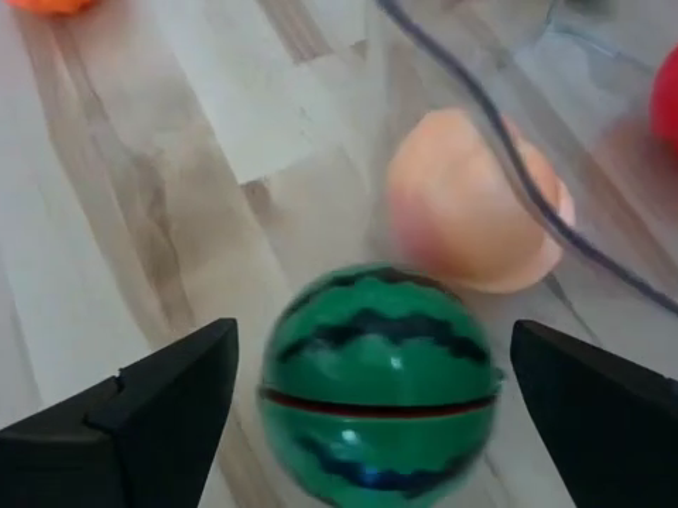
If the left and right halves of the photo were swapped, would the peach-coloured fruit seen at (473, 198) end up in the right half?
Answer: no
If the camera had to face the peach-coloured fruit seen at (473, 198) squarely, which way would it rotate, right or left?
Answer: right
